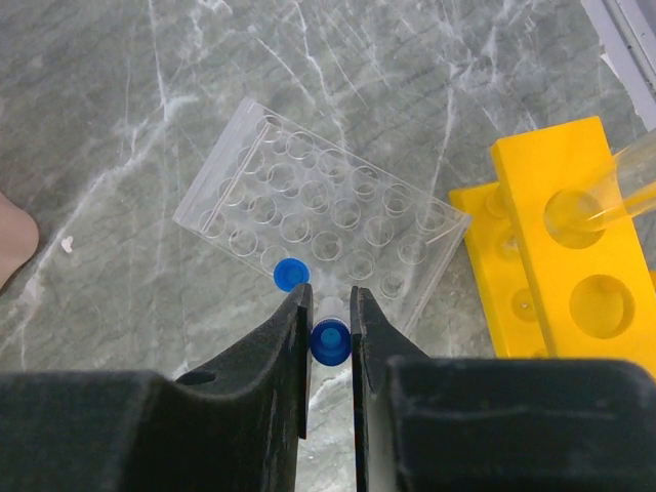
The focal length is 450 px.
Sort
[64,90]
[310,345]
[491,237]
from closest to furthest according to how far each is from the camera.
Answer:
[310,345], [491,237], [64,90]

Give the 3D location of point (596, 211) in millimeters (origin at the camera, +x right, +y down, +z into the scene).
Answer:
(81, -10, 129)

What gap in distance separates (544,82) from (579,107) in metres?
0.024

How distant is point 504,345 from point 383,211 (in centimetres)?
9.6

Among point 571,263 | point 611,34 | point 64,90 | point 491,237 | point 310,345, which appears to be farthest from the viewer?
point 64,90

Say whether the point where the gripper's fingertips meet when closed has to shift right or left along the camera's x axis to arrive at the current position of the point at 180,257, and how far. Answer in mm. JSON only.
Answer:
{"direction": "left", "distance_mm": 88}

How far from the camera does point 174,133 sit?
10.79 inches

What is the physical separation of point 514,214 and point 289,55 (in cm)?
17.9

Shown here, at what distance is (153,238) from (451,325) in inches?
7.05

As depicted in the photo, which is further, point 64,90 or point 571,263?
point 64,90

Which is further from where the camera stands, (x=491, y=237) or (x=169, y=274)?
(x=169, y=274)

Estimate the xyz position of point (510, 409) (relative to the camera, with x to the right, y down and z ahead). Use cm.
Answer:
(1.3, 1.2, 3.2)

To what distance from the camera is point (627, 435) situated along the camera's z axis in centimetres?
3.0

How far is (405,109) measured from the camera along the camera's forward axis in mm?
258

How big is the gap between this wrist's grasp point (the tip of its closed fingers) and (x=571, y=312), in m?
0.082

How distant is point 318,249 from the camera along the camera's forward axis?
0.830 feet

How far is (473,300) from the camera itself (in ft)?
0.790

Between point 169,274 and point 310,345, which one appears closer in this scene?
point 310,345

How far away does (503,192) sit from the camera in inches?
6.37

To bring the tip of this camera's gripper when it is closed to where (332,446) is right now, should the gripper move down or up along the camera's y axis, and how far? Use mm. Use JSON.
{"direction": "down", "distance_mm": 90}

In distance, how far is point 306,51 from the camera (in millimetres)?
270

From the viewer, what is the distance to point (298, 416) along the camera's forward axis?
0.104 meters

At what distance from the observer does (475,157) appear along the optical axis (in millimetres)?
250

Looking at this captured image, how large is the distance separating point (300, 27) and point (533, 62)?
14.1cm

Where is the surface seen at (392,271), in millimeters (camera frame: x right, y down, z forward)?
(36, 14, 247)

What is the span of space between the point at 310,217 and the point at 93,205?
0.133 meters

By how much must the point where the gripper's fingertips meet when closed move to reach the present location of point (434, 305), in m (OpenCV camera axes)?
(0.056, 0.015, 0.094)
